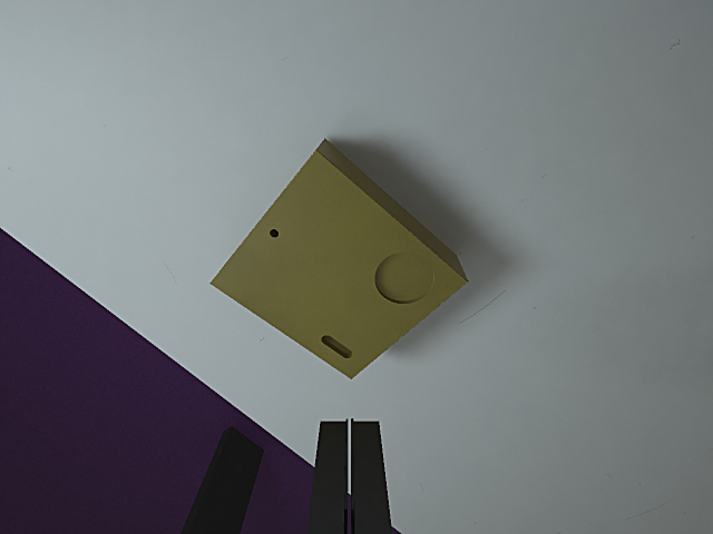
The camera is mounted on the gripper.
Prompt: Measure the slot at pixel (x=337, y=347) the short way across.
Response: Roughly 0.7 cm.

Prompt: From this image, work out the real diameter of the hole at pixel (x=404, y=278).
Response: Roughly 3.2 cm.

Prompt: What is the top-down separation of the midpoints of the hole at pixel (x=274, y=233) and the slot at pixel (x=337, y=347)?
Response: Roughly 8.0 cm.

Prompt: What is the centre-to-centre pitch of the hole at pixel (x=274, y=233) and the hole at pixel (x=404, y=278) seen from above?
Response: Roughly 7.3 cm.

